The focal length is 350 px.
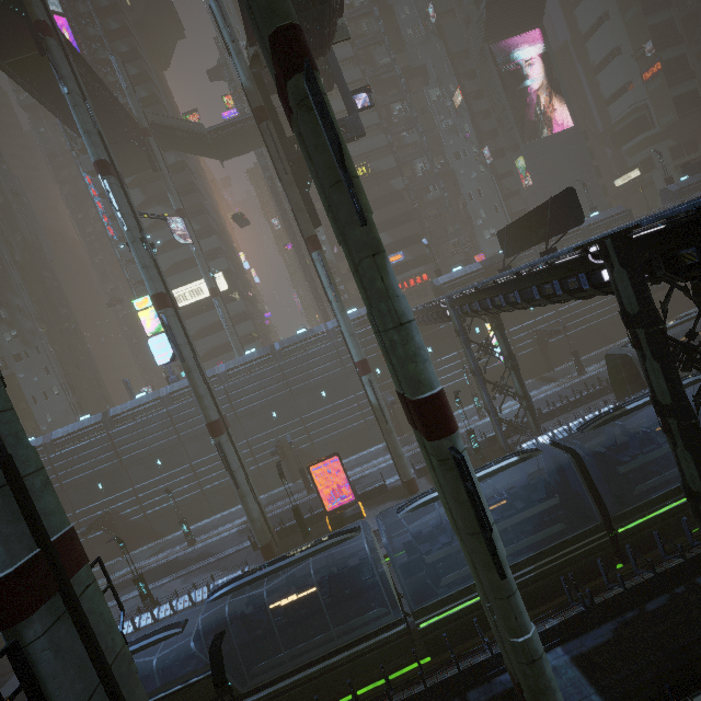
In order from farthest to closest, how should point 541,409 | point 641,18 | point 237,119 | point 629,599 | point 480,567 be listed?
1. point 641,18
2. point 237,119
3. point 541,409
4. point 629,599
5. point 480,567

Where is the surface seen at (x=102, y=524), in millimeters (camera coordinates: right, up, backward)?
(-23579, -16500, -33312)

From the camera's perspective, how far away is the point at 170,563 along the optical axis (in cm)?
2916

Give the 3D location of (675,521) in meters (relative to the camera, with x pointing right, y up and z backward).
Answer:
(12.61, -6.66, -13.61)

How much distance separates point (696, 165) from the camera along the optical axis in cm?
4259

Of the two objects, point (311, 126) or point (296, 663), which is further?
point (296, 663)

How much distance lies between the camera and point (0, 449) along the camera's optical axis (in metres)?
8.51

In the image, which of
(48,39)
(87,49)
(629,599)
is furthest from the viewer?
(87,49)

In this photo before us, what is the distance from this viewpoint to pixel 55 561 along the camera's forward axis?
8.65m

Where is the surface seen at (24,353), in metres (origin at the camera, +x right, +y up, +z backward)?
(-43.84, -0.37, -47.16)

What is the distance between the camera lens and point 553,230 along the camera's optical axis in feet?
65.9

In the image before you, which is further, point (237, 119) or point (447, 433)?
point (237, 119)

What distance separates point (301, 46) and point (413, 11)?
192 ft

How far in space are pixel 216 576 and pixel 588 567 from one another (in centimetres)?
2076

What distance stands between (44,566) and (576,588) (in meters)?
16.4

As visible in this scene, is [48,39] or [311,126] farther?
[48,39]

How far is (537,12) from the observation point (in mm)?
48062

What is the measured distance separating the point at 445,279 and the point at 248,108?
39077mm

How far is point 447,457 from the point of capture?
841 centimetres

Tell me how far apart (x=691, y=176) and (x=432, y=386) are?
5386 centimetres

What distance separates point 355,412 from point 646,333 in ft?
93.1

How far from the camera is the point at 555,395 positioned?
103ft

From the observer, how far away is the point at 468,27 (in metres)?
50.1
